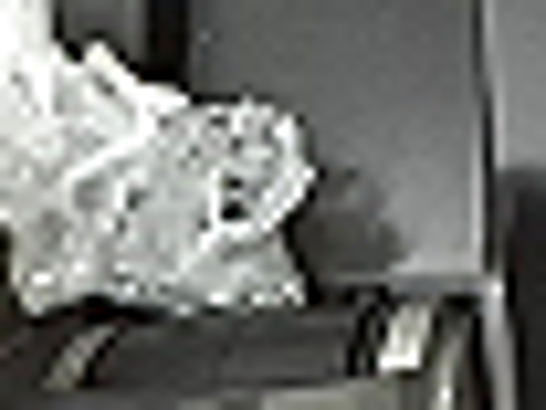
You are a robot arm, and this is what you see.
Q1. depth from camera for point (362, 247)
(in cm)
A1. roughly 47.9 cm

Q2. How far from the camera would you say point (309, 310) is? (in cm)
A2. roughly 37.6 cm

Q3. What is the distance between the camera and point (519, 215)? (in cm)
A3. roughly 40.4 cm

Q4. What depth does the camera see point (425, 383) at? (in cm)
A4. roughly 33.9 cm

Q5. What's the distance between point (309, 310) and point (173, 362)? (in cm)
A5. roughly 5.8 cm

Q6. Estimate depth: point (330, 331). (in cm)
A6. roughly 35.6 cm

Q7. Distance of point (173, 362) from the lens? (in cm)
A7. roughly 37.8 cm

